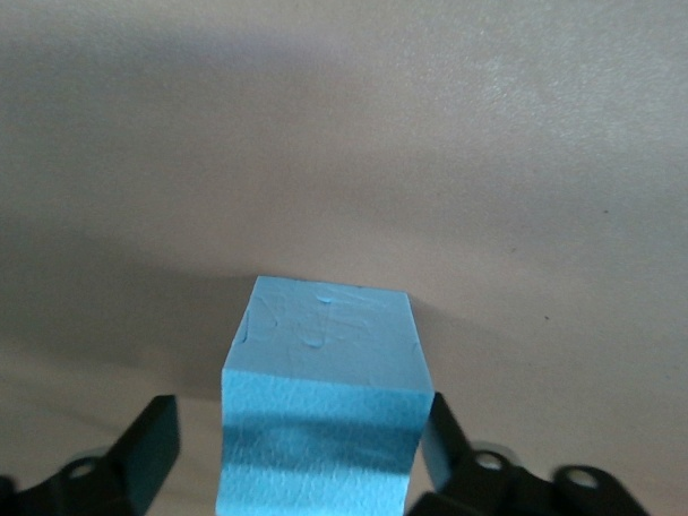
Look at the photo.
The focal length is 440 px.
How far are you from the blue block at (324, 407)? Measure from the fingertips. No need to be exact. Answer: 2 inches
